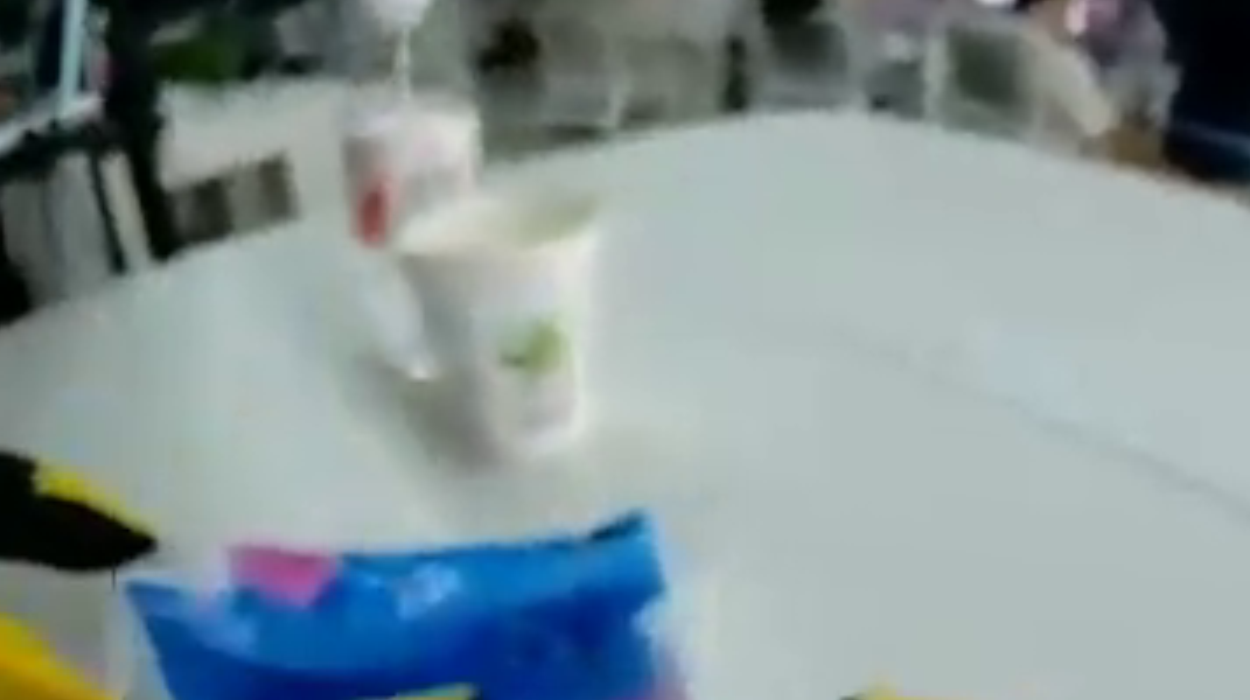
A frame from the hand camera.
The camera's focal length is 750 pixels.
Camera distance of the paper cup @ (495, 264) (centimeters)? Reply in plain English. The depth of the paper cup @ (495, 264) is 22 cm.
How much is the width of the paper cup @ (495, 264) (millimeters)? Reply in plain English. In reality, the paper cup @ (495, 264) is 54 mm wide.
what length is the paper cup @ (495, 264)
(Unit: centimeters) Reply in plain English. Tip to tip, the paper cup @ (495, 264) measures about 10 cm.
